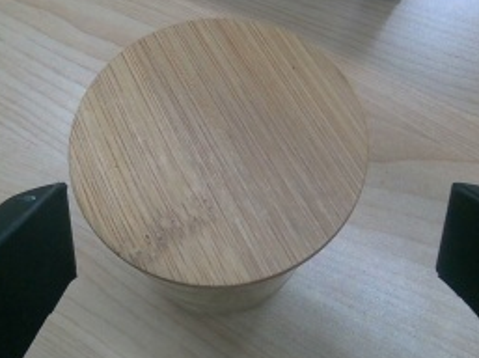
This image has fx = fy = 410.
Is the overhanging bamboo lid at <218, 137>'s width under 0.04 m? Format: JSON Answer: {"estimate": false}
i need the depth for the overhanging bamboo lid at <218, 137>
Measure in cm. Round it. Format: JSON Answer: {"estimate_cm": 10}
